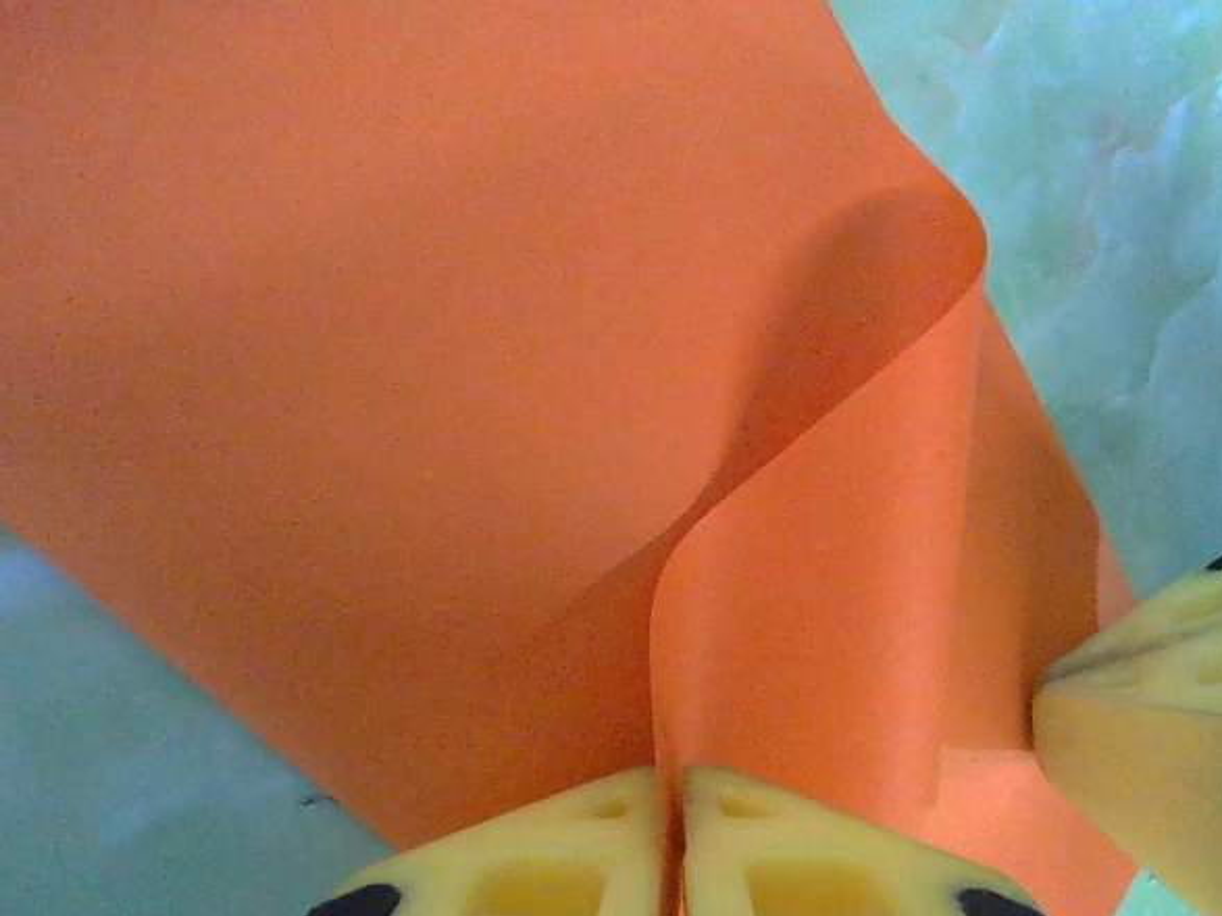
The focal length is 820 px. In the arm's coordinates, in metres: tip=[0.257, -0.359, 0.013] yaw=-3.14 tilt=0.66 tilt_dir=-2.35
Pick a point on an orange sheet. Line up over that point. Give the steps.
Orange sheet: pixel (515, 384)
Where the gripper would land: (675, 754)
Gap right in the picture ≈ -0.019 m
Gap up in the picture ≈ 0.042 m
Picture right, in the arm's axes = (cos(yaw), sin(yaw)) = (cos(-3.14), sin(-3.14)) = (-1.000, -0.002)
Picture up, in the arm's axes = (-sin(yaw), cos(yaw)) = (0.002, -1.000)
Move = gap right × picture right + gap up × picture up = -0.019 × (-1.000, -0.002) + 0.042 × (0.002, -1.000) = (0.019, -0.042) m
New position = tip + move = (0.257, -0.359) + (0.019, -0.042) = (0.276, -0.401) m
Distance to move = √(0.019² + (-0.042)²) = 0.046 m
Lined up before moving (within 0.02 m)? 0.046 ≥ 0.02, so no
